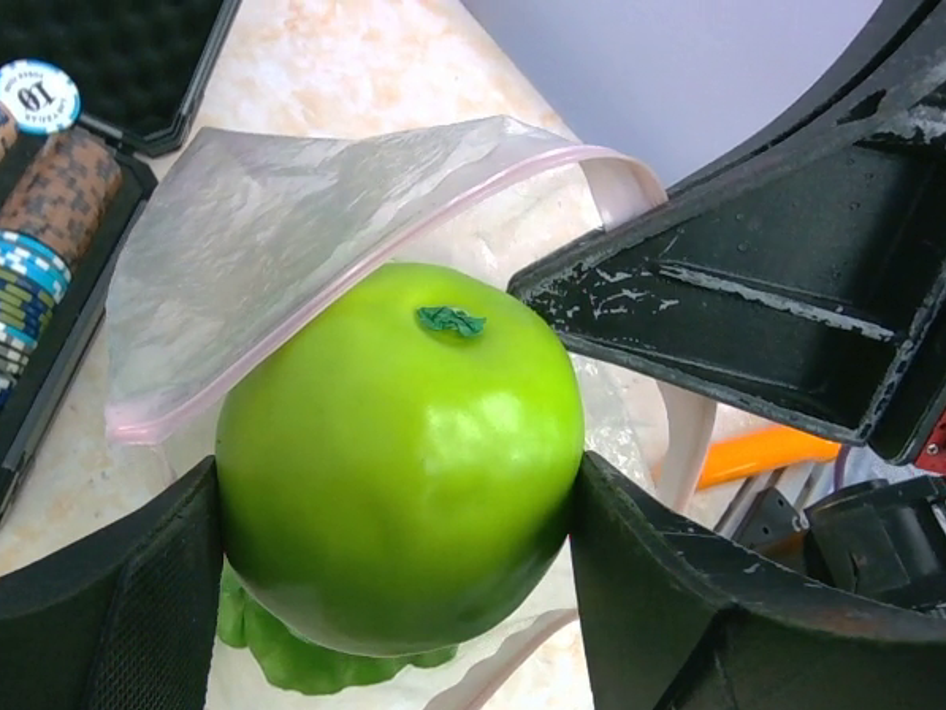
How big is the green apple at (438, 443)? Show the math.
Actual size ~ 7.6 cm
Endpoints: (254, 598), (560, 342)
Apparent size = sqrt((560 - 254)**2 + (598 - 342)**2) = 399 px
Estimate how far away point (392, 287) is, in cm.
12.9
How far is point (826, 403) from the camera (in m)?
0.148
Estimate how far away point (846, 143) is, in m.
0.129
